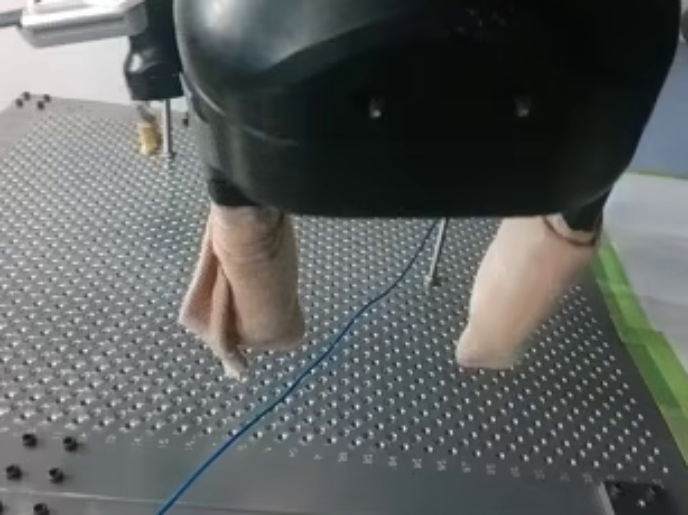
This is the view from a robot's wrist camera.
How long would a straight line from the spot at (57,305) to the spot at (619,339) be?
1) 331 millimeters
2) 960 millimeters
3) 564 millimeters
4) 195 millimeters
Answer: 3
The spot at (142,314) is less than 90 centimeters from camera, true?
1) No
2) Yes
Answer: 2
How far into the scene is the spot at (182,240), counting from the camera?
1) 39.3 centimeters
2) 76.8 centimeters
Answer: 2
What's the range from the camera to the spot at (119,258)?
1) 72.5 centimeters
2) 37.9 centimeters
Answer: 1
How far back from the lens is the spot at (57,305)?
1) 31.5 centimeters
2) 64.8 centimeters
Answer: 2
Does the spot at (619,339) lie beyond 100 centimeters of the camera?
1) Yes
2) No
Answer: 2
